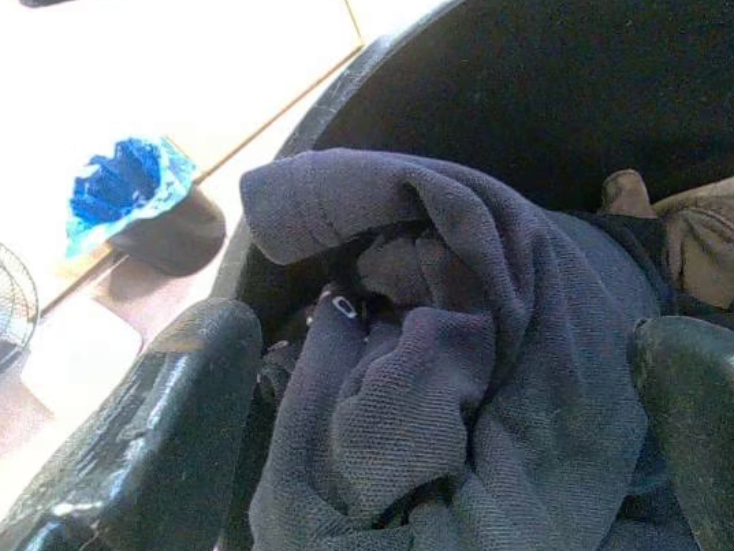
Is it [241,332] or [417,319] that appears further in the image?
[417,319]

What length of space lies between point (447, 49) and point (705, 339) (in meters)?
0.17

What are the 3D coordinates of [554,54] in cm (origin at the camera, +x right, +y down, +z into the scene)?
(8.2, -9.7, 23.7)

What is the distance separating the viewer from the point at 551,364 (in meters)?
0.15

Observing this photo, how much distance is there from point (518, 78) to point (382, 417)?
0.18 m

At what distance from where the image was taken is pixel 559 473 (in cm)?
13.9

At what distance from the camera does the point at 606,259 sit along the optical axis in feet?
0.68

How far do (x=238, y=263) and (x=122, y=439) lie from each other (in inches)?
4.62

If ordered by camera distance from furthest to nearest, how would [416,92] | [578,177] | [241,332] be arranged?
[578,177], [416,92], [241,332]

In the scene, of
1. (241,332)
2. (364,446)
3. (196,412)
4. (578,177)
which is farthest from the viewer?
(578,177)

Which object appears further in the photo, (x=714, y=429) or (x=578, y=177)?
(x=578, y=177)

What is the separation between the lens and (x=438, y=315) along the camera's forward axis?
0.464 ft

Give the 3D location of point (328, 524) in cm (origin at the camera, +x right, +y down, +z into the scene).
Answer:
(-0.8, 5.3, 11.9)

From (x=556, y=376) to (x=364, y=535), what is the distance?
0.07 metres

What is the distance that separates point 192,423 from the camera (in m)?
0.07

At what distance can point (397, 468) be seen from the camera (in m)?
0.12

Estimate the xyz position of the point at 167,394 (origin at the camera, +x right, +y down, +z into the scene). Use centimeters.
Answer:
(-2.5, 1.5, 7.1)

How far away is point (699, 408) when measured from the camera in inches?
3.15

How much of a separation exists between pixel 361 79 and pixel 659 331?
142mm

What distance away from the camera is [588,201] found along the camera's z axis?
0.31 meters

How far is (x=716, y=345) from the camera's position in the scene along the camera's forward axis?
7.9 centimetres

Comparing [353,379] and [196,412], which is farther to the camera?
[353,379]
